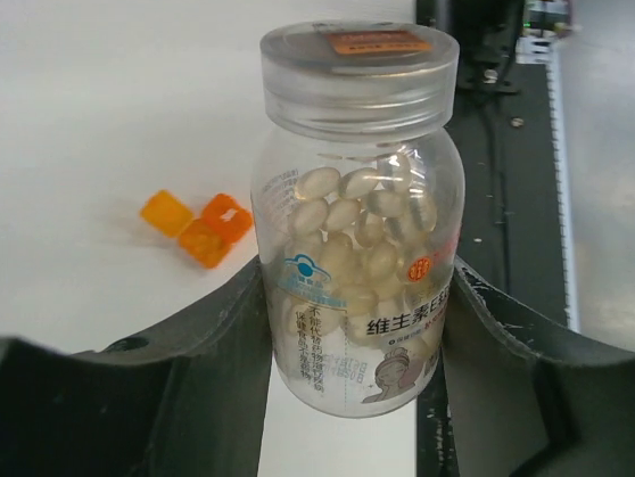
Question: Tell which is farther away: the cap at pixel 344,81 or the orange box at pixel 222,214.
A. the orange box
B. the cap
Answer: A

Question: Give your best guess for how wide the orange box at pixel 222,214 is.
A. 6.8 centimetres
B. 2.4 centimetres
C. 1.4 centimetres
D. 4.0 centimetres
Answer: D

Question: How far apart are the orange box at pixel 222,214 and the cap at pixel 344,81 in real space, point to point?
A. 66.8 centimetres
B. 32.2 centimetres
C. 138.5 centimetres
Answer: B

